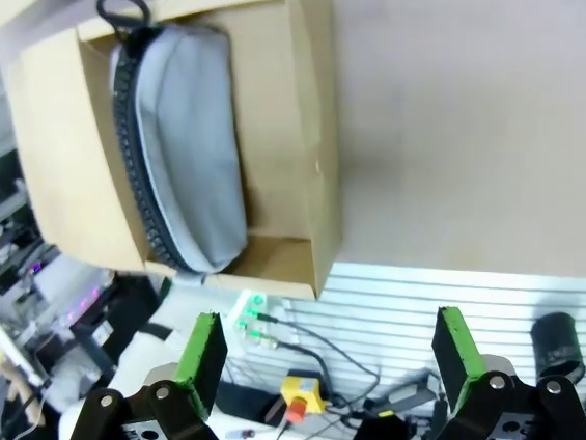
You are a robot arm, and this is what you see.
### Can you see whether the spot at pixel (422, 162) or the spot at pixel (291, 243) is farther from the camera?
spot at pixel (291, 243)

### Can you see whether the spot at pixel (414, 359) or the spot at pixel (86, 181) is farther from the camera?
spot at pixel (414, 359)

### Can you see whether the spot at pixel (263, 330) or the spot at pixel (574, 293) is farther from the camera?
spot at pixel (263, 330)

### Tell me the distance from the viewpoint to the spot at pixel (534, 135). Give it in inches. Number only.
9.9

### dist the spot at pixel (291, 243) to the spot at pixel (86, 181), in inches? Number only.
8.3

